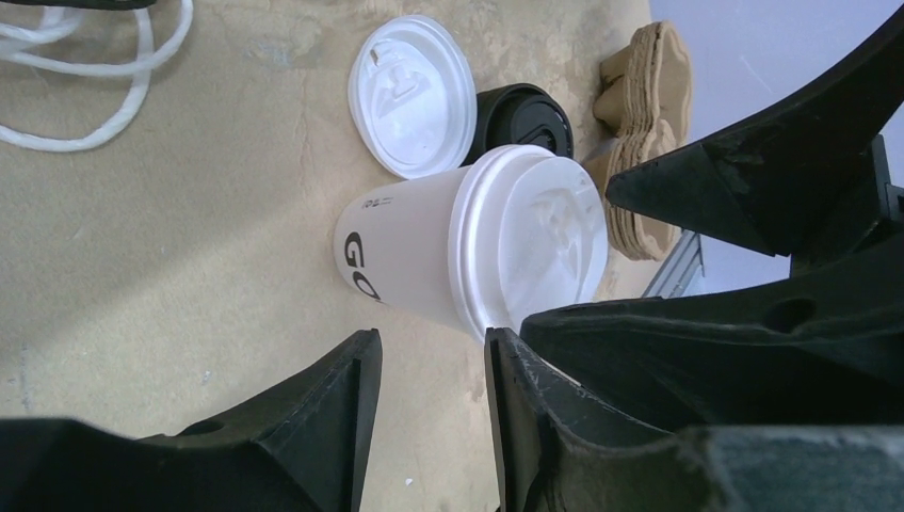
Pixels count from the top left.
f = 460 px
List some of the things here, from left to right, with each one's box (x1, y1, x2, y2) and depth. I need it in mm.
1. white paper cup: [334, 145, 608, 342], 166 mm
2. white plastic lid: [349, 15, 477, 179], 272 mm
3. white plastic lid: [449, 145, 608, 340], 175 mm
4. black plastic lid: [464, 83, 574, 165], 295 mm

